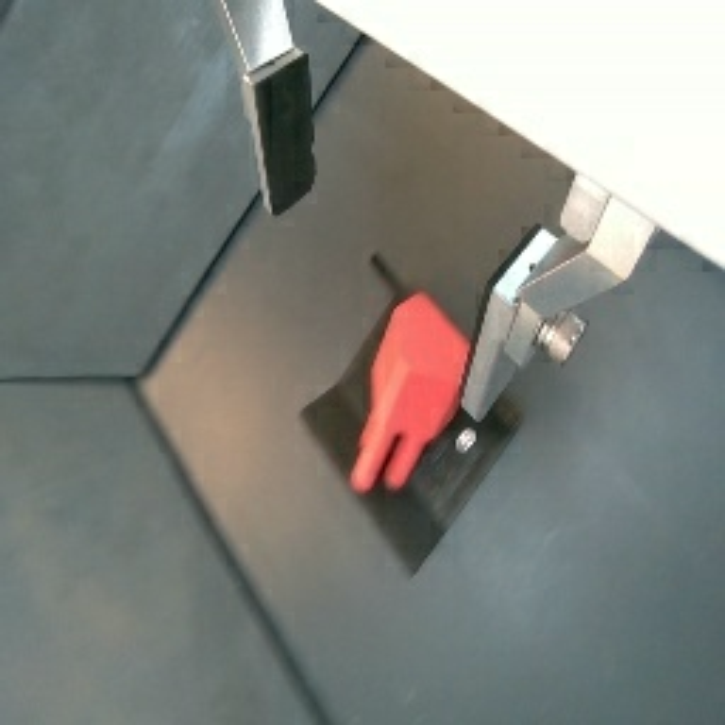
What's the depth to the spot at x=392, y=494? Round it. 13 inches
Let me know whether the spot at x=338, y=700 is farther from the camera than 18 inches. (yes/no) no
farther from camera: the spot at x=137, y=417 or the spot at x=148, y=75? the spot at x=137, y=417
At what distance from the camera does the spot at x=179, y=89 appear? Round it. 14 inches
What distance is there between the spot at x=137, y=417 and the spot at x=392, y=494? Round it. 10 inches
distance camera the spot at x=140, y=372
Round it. 17 inches
